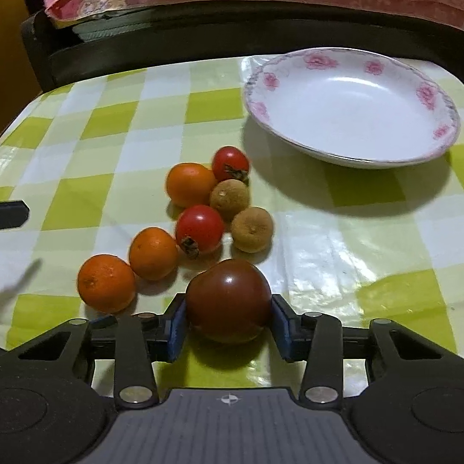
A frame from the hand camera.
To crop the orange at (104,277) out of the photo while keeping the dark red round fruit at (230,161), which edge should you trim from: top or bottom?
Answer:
bottom
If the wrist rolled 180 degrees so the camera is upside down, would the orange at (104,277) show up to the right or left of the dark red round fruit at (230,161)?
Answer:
right
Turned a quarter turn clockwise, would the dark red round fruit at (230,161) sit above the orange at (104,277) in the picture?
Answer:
no
